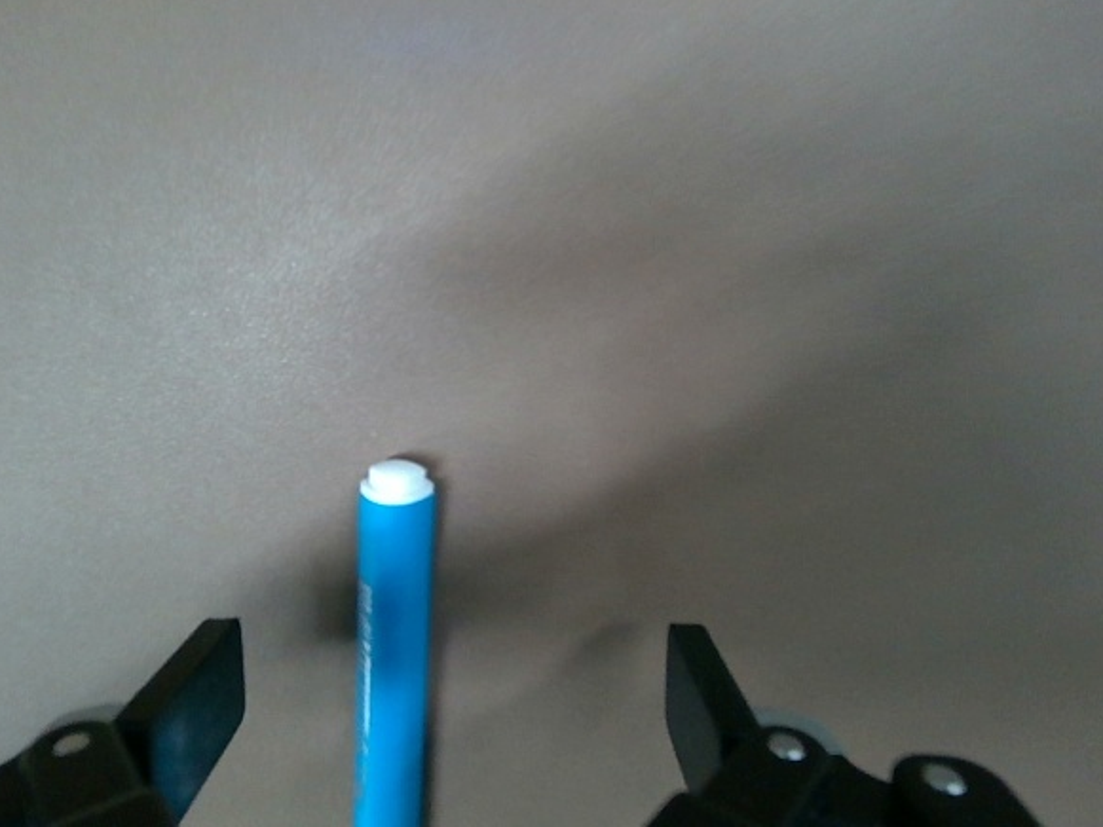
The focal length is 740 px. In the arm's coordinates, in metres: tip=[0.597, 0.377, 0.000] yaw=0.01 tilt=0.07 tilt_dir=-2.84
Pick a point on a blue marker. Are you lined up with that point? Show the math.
Blue marker: at (397, 657)
Where the gripper would land: (465, 633)
Offset right in the image ≈ -0.014 m
Offset up in the image ≈ -0.001 m
Image right, in the arm's axes = (cos(yaw), sin(yaw)) = (cos(0.01), sin(0.01)) = (1.000, 0.010)
Image up, in the arm's axes = (-sin(yaw), cos(yaw)) = (-0.010, 1.000)
Move = offset right · image right + offset up · image up = -0.014 · (1.000, 0.010) + (-0.001) · (-0.010, 1.000) = (-0.014, -0.001) m
Goal = tip + move = (0.597, 0.377) + (-0.014, -0.001) = (0.583, 0.376) m
Length of the move = √((-0.014)² + (-0.001)²) = 0.014 m
Lined up (within 0.02 m)? 0.014 < 0.02, so yes
